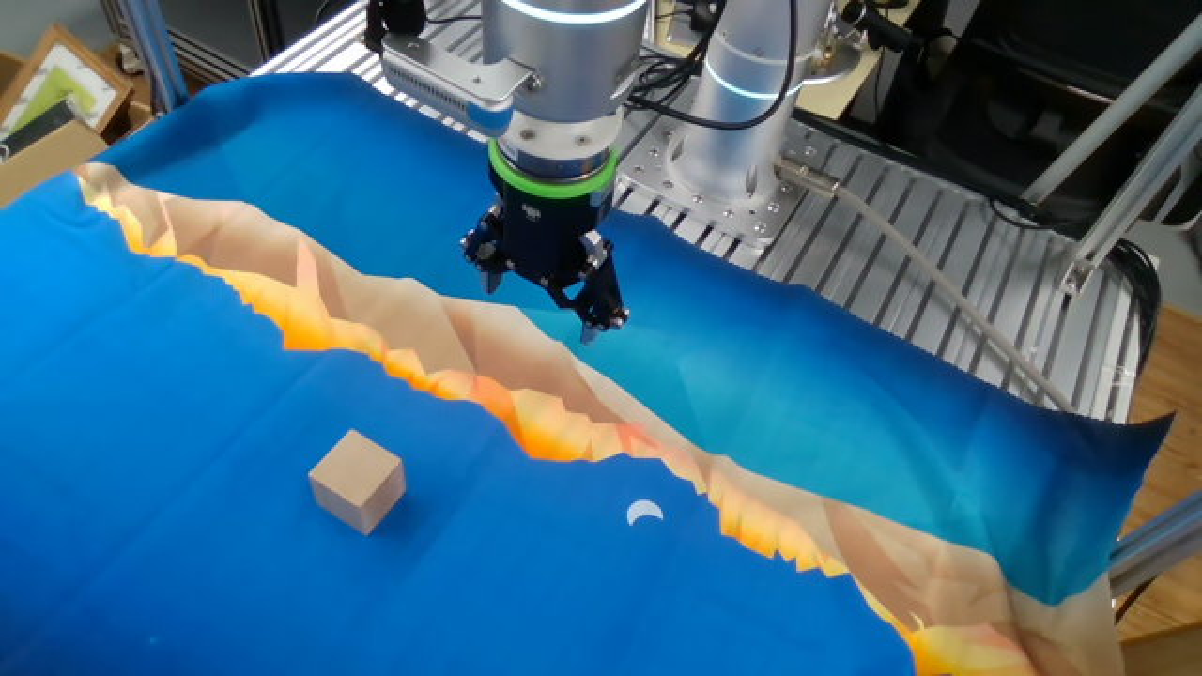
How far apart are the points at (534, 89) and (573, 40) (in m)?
0.038
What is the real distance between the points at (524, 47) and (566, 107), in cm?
4.6
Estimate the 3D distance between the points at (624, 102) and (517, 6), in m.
0.098
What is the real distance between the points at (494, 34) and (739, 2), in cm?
54.7
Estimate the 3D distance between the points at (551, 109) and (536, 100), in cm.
1.1
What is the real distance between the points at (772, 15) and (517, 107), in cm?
52.9
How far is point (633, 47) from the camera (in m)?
0.503
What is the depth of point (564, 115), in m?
0.514
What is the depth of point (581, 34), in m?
0.480
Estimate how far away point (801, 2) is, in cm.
92.4
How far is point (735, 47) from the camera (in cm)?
98.6
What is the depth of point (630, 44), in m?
0.495
